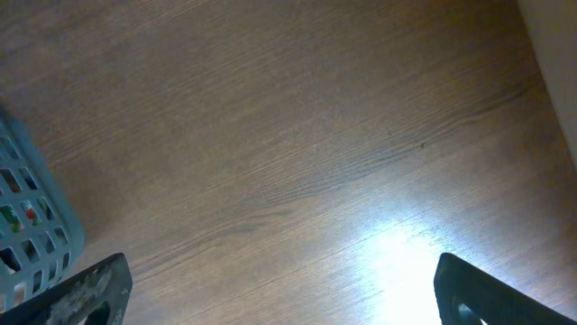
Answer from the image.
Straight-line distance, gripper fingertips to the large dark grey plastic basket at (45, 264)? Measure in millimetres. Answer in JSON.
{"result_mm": 295}
